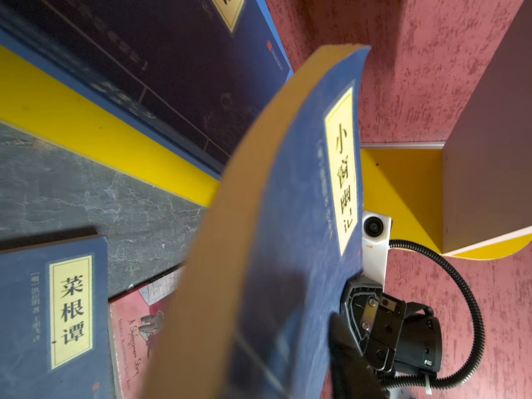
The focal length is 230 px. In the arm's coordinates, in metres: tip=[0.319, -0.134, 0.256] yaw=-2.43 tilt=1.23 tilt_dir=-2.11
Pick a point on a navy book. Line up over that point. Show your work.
Navy book: at (42, 334)
Where the gripper would land: (0, 249)
Error right in the picture ~ 0.010 m
Error up in the picture ~ -0.076 m
Picture right, in the arm's axes = (cos(yaw), sin(yaw)) = (cos(-2.43), sin(-2.43)) = (-0.757, -0.653)
Picture up, in the arm's axes = (-sin(yaw), cos(yaw)) = (0.653, -0.757)
Move = error right * picture right + error up * picture up = 0.010 * (-0.757, -0.653) + (-0.076) * (0.653, -0.757) = (-0.057, 0.051) m
Goal = tip + move = (0.319, -0.134) + (-0.057, 0.051) = (0.262, -0.083) m
Distance to move = sqrt((-0.057)**2 + 0.051**2) = 0.076 m
Already lined up (within 0.02 m)? 0.076 >= 0.02, so no
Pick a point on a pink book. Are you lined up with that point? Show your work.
Pink book: at (138, 311)
Where the gripper would land: (0, 249)
Error right in the picture ~ 0.094 m
Error up in the picture ~ -0.110 m
Picture right, in the arm's axes = (cos(yaw), sin(yaw)) = (cos(-2.43), sin(-2.43)) = (-0.757, -0.653)
Picture up, in the arm's axes = (-sin(yaw), cos(yaw)) = (0.653, -0.757)
Move = error right * picture right + error up * picture up = 0.094 * (-0.757, -0.653) + (-0.110) * (0.653, -0.757) = (-0.143, 0.022) m
Goal = tip + move = (0.319, -0.134) + (-0.143, 0.022) = (0.176, -0.112) m
Distance to move = sqrt((-0.143)**2 + 0.022**2) = 0.145 m
Lined up (within 0.02 m)? 0.145 >= 0.02, so no
